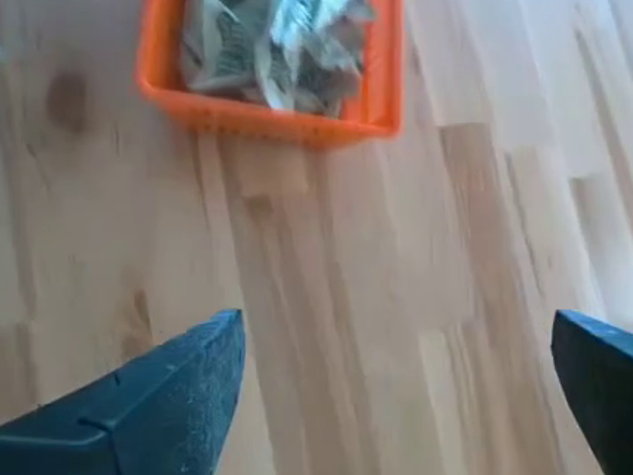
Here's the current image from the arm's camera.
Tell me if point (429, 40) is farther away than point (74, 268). yes
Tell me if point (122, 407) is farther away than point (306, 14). no
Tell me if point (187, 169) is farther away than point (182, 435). yes
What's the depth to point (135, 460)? About 6.6 cm.
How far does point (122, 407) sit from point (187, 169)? About 19.5 cm, straight-line.
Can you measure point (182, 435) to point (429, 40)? Roughly 28.9 cm.
